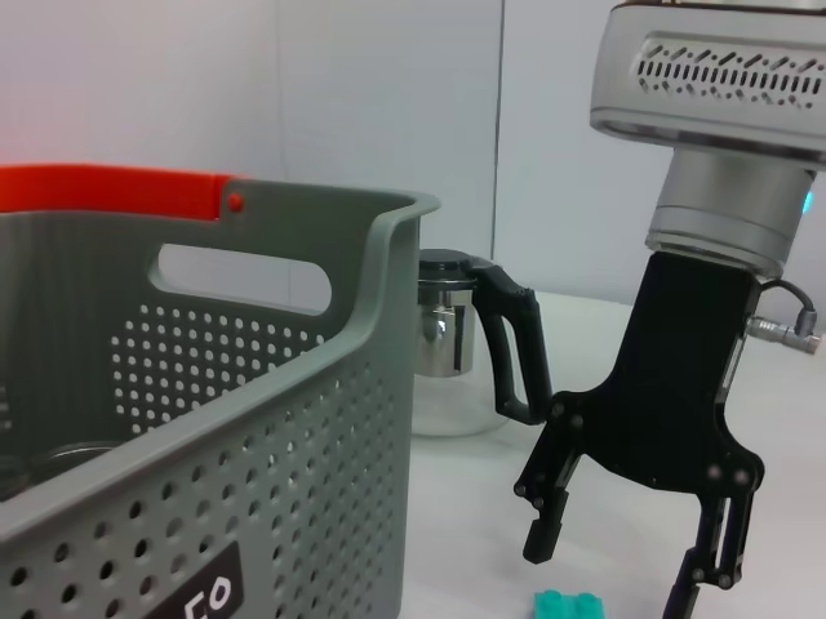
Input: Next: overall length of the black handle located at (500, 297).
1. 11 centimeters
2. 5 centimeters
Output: 1
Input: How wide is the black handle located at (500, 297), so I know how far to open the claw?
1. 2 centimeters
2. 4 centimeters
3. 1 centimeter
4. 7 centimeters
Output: 2
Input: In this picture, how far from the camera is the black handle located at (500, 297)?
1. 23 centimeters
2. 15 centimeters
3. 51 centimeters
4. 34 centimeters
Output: 3
